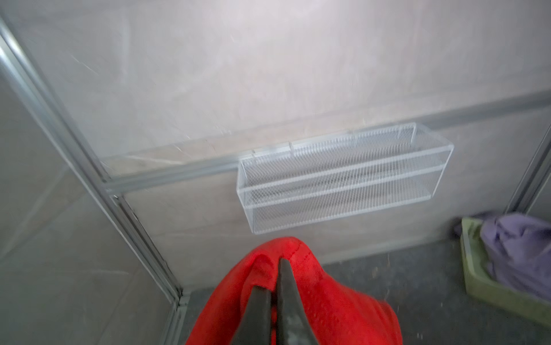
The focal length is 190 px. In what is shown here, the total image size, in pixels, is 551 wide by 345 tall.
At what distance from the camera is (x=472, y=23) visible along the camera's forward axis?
0.413 meters

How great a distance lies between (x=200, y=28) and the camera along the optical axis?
368 millimetres

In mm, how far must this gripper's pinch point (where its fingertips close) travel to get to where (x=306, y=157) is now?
401

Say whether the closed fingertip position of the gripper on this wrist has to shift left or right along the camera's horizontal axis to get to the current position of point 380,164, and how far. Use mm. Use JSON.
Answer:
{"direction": "right", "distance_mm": 233}

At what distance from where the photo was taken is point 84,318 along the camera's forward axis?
1.323 feet

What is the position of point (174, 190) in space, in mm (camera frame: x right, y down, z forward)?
(-269, 59, 516)

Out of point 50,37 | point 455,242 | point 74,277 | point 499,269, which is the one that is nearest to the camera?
point 50,37

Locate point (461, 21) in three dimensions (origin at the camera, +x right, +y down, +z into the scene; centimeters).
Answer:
(39.5, -28.7, 40.8)

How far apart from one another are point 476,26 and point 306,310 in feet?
2.079

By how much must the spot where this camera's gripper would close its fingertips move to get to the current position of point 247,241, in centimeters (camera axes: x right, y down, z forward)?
(-9.0, 17.8, 53.5)

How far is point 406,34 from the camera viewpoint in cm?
40.8

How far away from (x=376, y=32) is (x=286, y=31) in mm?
189

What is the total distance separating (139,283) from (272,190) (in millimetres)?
490

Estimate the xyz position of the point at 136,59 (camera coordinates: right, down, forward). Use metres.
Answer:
(-0.274, -0.198, 0.381)

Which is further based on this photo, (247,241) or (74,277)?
(247,241)

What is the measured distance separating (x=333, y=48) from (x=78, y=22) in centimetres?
48.4

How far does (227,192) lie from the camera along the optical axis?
0.535 metres

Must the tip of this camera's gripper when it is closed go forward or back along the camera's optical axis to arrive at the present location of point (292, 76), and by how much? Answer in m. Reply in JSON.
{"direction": "forward", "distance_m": 0.329}

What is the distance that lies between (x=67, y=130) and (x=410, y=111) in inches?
31.42

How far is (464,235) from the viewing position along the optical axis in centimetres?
59.0

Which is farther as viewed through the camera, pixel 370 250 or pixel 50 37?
pixel 370 250

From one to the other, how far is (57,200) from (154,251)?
28.5 cm

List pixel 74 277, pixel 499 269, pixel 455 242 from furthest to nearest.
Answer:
pixel 455 242 → pixel 499 269 → pixel 74 277

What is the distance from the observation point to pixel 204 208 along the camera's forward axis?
55.3 centimetres

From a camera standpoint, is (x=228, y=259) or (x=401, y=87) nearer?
(x=401, y=87)

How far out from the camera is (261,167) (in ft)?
1.558

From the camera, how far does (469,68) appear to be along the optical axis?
458mm
